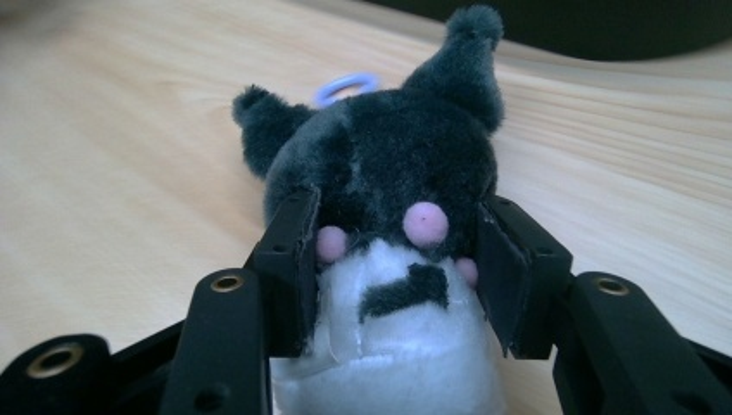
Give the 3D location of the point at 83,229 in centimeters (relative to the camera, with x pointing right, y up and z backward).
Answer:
(-12.5, -1.0, -16.6)

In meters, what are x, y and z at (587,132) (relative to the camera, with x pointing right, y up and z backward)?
(0.084, 0.028, -0.140)

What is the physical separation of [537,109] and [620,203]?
0.155 ft

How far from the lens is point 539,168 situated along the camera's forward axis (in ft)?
0.451

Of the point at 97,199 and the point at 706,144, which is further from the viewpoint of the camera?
the point at 97,199

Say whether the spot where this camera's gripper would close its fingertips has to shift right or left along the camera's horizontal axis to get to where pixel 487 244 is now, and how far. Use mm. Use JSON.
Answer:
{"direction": "right", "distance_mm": 18}

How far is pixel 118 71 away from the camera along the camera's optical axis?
0.701 feet

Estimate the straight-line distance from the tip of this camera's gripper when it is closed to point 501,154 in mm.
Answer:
59

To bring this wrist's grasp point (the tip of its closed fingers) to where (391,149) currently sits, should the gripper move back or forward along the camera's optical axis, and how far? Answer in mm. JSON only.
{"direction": "back", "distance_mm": 28}

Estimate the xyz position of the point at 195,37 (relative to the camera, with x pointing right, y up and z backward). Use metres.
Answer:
(-0.098, 0.098, -0.215)

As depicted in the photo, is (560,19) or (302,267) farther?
(560,19)

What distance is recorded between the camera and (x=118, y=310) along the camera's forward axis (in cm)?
14.3

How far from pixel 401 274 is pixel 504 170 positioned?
0.084 m

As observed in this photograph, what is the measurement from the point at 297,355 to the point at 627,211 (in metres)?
0.117

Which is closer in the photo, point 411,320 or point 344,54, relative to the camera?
point 411,320

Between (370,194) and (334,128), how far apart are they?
1.9 centimetres

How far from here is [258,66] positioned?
193 mm

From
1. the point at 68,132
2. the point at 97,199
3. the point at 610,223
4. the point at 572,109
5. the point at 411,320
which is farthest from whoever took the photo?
the point at 68,132

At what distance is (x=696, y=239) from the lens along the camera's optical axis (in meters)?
0.116

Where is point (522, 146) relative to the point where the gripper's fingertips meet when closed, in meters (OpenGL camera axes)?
(0.051, 0.030, -0.031)

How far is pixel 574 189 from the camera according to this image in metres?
0.131

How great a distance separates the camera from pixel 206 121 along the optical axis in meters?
0.182

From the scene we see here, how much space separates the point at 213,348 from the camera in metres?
0.053

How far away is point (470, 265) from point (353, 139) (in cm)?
4.0

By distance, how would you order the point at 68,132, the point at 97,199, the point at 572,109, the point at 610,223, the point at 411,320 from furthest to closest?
the point at 68,132 > the point at 97,199 > the point at 572,109 > the point at 610,223 > the point at 411,320

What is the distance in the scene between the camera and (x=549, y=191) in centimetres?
13.3

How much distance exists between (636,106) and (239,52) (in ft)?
0.610
